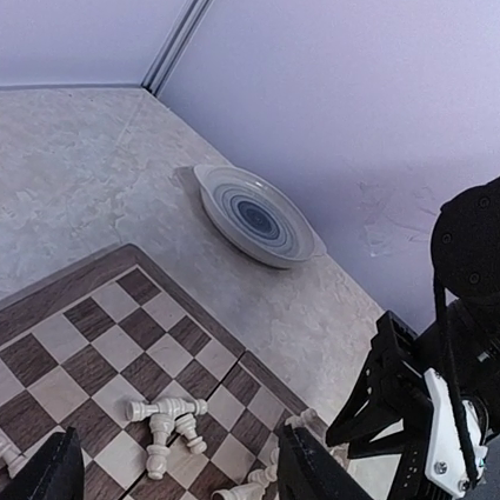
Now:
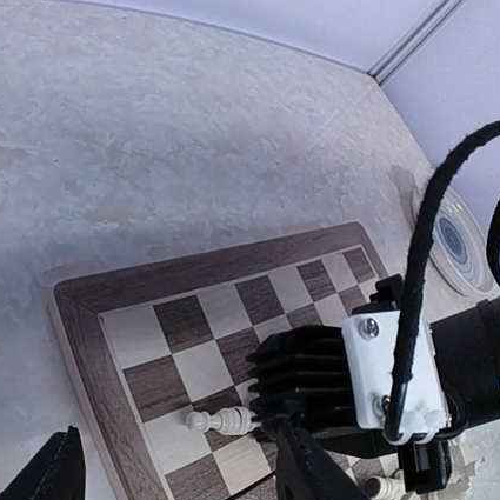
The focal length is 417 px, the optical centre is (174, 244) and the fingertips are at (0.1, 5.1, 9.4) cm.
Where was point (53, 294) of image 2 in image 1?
out of view
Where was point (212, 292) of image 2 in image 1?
out of view
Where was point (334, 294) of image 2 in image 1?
[114, 326]
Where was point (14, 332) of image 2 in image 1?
out of view
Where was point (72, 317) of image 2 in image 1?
out of view
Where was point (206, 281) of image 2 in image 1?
out of view
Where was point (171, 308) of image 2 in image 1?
out of view
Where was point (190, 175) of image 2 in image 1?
out of view
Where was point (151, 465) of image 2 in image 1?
out of view
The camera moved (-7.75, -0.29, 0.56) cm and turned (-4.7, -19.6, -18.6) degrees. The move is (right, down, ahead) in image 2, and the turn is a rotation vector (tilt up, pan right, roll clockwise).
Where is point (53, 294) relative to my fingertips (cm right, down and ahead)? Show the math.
Same point in image 1: out of view, so can't triangulate
Depth by eye ~ 21.5 cm
Right of the camera ~ -6.5 cm
Down from the camera ~ 2.7 cm
Offset = (right, down, depth) - fingertips = (-6.5, 2.7, 21.5) - (0.1, 5.1, 9.4) = (-6.6, -2.4, 12.1) cm
Is that point where the fingertips would close? no
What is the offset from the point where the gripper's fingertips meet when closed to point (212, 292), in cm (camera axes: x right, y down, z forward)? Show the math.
Same point in image 1: out of view, so can't triangulate
Depth by eye ~ 25.7 cm
Right of the camera = (x - centre x) * depth / focal length = (212 - 174) * 25.7 / 417 = 2.3 cm
Down from the camera = (y - centre y) * depth / focal length = (292 - 244) * 25.7 / 417 = 3.0 cm
Offset = (right, down, depth) - fingertips = (2.3, 3.0, 25.7) - (0.1, 5.1, 9.4) = (2.2, -2.1, 16.3) cm
Is that point where the fingertips would close? no
